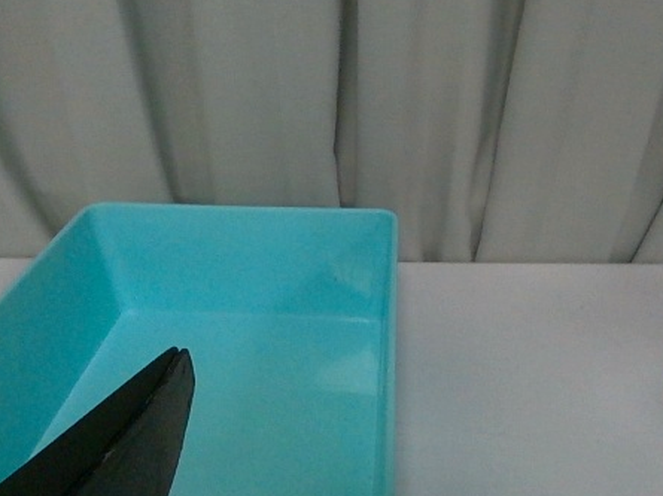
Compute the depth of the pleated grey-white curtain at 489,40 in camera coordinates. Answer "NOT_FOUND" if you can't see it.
Estimated at 439 millimeters.

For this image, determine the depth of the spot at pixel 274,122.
Roughly 473 millimeters.

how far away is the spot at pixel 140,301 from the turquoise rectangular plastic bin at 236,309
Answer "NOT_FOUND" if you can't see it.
It comes to 80 millimeters.

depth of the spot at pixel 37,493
I'd say 70 millimeters.

